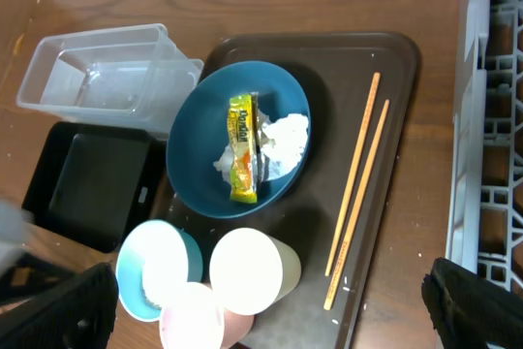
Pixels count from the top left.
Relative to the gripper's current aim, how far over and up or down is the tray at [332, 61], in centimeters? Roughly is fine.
8 cm right, then 3 cm up
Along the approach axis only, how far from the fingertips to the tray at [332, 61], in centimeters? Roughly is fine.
35 cm
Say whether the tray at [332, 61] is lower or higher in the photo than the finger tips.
higher
